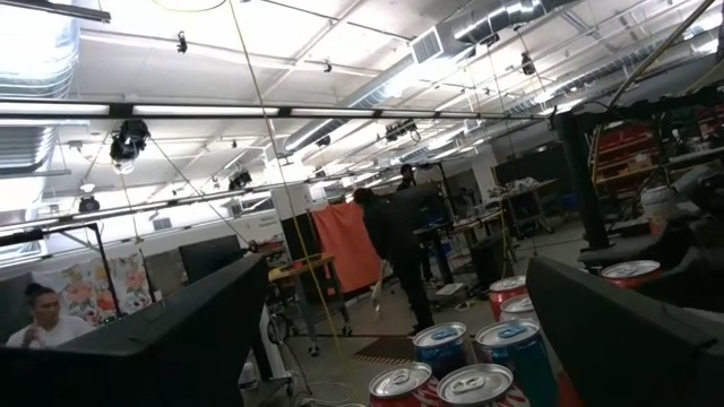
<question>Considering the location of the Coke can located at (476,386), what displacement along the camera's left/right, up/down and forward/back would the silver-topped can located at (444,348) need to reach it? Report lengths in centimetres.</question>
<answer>right 0.8 centimetres, down 0.0 centimetres, back 6.7 centimetres</answer>
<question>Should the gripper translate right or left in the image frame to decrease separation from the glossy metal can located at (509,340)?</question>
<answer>right</answer>
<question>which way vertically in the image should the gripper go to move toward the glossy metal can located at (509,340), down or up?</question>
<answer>down</answer>
